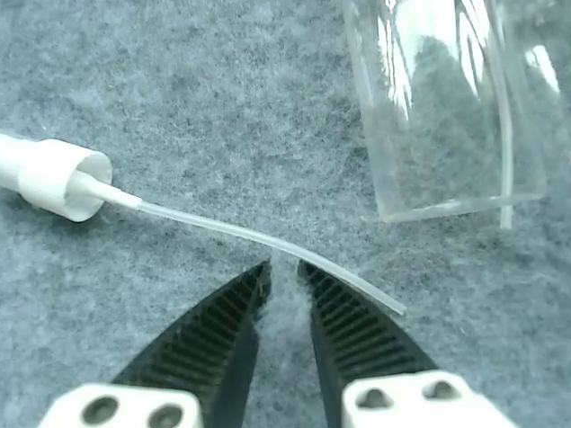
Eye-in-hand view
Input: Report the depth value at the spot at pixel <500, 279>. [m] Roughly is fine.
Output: 0.13m
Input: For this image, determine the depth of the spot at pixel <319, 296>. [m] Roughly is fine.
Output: 0.12m
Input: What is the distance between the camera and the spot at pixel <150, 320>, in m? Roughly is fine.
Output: 0.14m
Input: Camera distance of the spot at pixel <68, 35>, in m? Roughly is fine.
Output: 0.15m
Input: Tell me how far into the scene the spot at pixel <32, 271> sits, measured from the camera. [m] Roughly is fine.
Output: 0.14m
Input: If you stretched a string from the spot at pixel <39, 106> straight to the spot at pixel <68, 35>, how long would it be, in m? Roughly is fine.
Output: 0.03m
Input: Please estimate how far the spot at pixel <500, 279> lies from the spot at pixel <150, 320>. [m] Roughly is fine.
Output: 0.11m
